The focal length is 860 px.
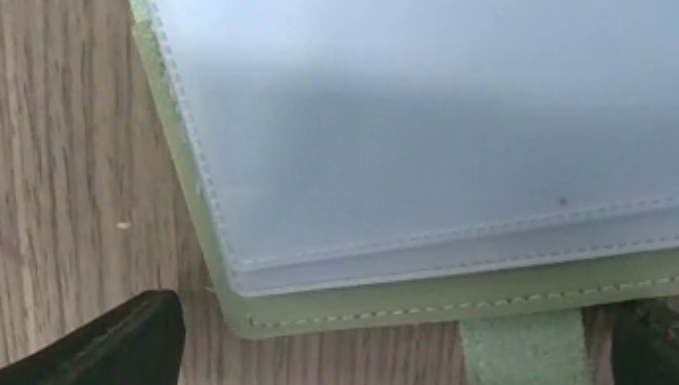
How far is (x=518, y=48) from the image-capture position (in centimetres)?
11.7

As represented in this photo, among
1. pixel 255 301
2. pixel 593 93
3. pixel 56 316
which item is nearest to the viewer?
pixel 593 93

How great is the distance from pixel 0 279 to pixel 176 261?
0.112ft

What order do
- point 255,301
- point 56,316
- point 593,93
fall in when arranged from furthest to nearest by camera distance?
point 56,316 → point 255,301 → point 593,93

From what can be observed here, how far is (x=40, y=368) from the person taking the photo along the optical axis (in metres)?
0.109

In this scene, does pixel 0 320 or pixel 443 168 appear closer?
pixel 443 168

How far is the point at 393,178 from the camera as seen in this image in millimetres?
128

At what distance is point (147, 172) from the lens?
0.487 feet

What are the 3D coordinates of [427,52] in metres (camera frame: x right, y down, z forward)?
(0.012, -0.020, 0.119)

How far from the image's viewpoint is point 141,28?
12.9cm

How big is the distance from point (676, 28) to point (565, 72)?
0.016 meters

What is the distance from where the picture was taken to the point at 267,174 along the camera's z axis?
131 millimetres

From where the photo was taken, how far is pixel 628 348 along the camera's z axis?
0.134 meters

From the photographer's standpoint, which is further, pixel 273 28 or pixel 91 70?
pixel 91 70

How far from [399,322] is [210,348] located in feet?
0.135

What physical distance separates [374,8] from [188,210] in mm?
53

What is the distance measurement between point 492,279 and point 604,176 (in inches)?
0.93

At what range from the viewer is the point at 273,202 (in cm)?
13.2

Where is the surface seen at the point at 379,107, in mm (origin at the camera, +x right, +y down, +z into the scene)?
(6, -12, 124)

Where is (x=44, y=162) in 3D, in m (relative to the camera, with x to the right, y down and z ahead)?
(-0.050, -0.005, 0.151)

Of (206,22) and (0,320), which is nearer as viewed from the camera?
(206,22)

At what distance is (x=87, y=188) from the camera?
0.496 feet
